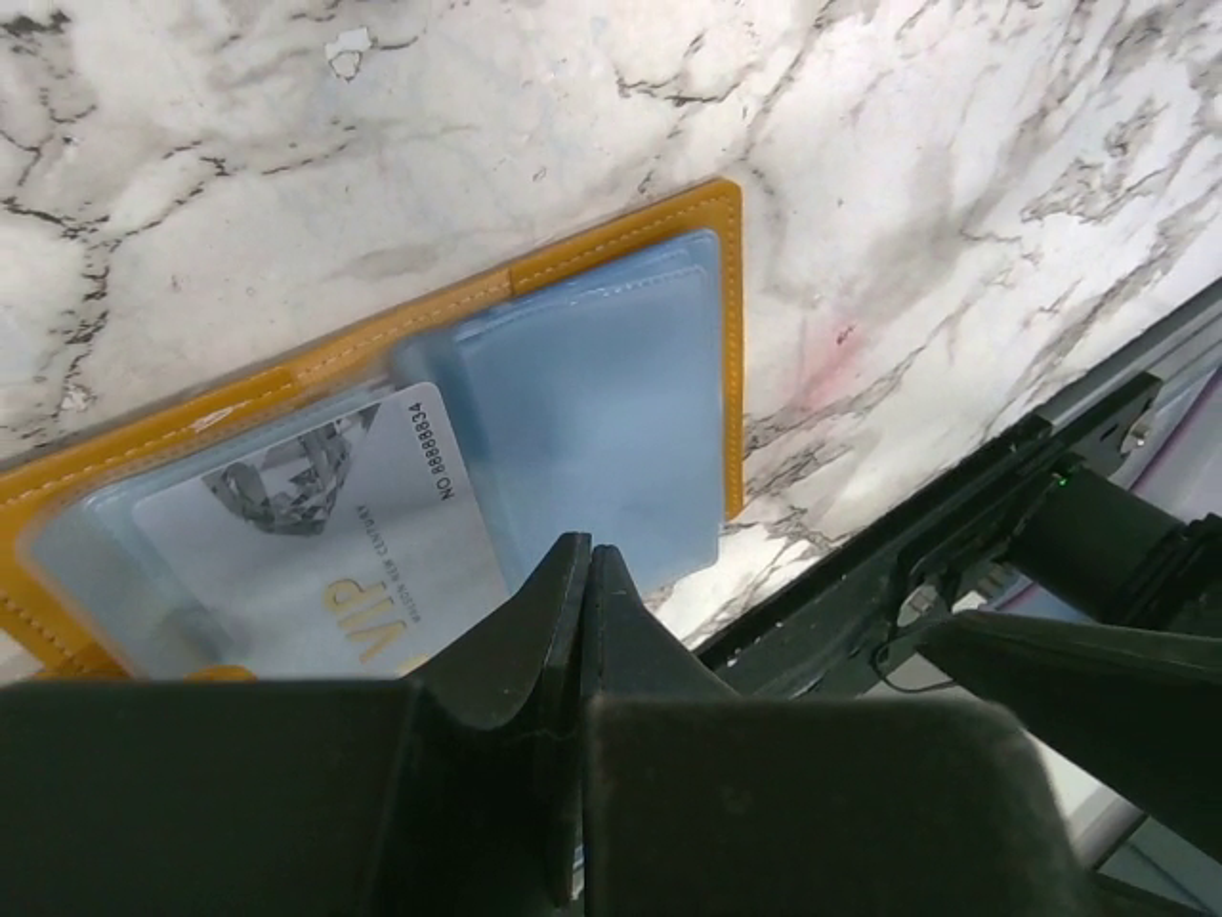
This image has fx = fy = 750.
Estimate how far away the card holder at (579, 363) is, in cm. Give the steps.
Actual size ≈ 16.1 cm
Edge pixels: (29, 648), (742, 359)
Apparent size = √((742 − 29)² + (648 − 359)²) = 769 px
Distance = focal length × actual size ÷ apparent size = 750 × 16.1 ÷ 769 = 15.7 cm
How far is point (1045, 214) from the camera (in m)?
0.251
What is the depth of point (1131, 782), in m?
0.132
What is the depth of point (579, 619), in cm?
10.0
